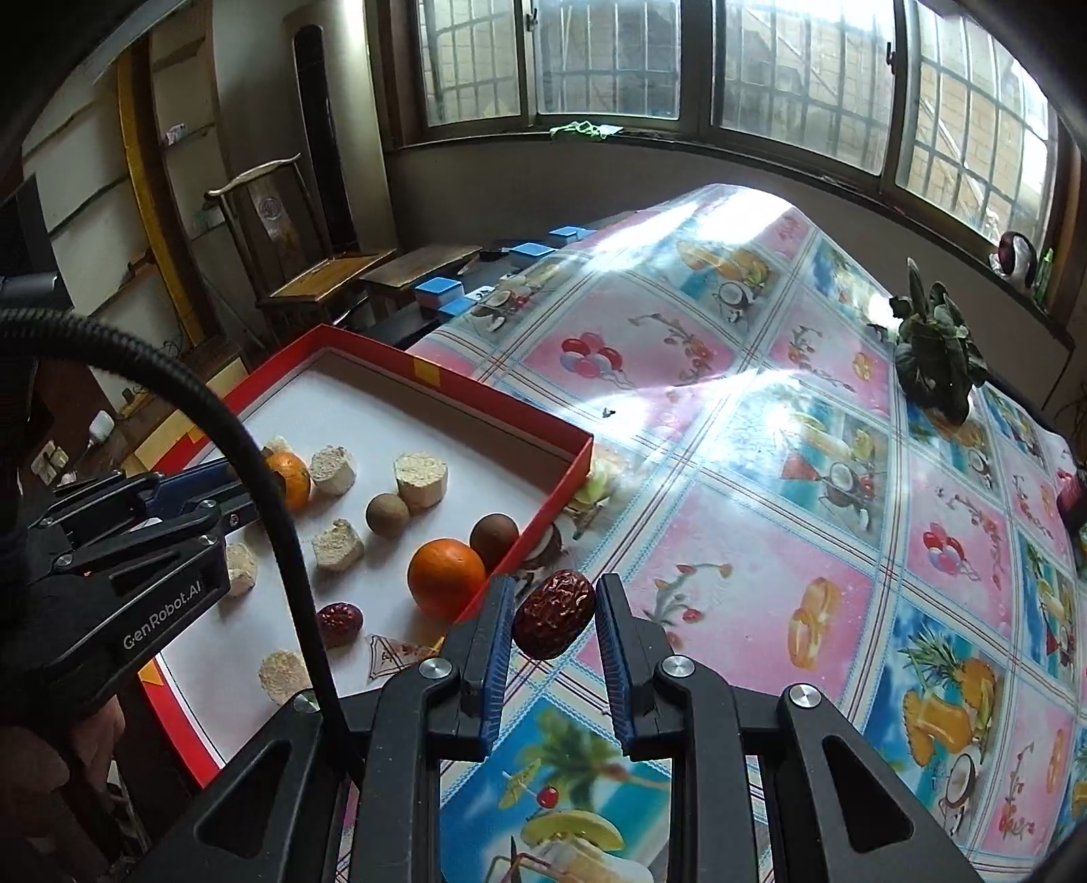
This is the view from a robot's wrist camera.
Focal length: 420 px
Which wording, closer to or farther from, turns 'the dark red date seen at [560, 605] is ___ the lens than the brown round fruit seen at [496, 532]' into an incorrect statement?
farther from
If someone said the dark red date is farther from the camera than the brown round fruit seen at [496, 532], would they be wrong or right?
wrong
